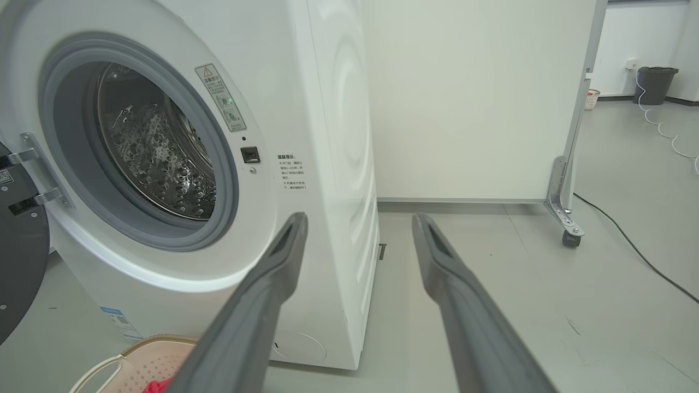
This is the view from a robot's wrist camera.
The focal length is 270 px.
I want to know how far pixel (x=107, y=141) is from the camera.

Pixel (x=107, y=141) appears at a camera distance of 48.6 cm.

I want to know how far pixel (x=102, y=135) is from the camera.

Pixel (x=102, y=135) appears at a camera distance of 47.3 cm.

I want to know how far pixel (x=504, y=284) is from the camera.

Pixel (x=504, y=284) appears at a camera distance of 70.5 cm.

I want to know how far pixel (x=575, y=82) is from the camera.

Pixel (x=575, y=82) appears at a camera distance of 71.8 cm.

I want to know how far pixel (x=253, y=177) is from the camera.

Pixel (x=253, y=177) appears at a camera distance of 36.1 cm.

